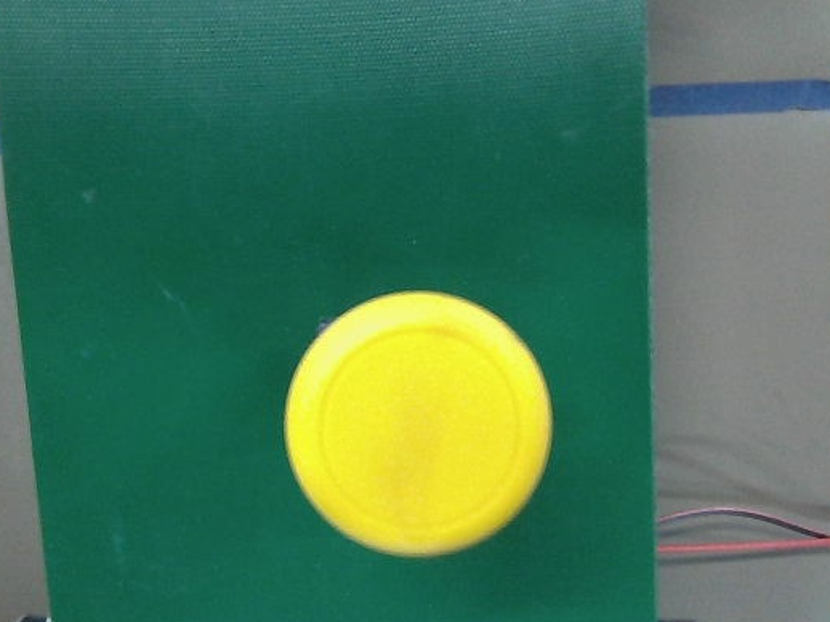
To pick up the round yellow cap, how wide is it across? [centimetres] Leave out the unit.
5.3
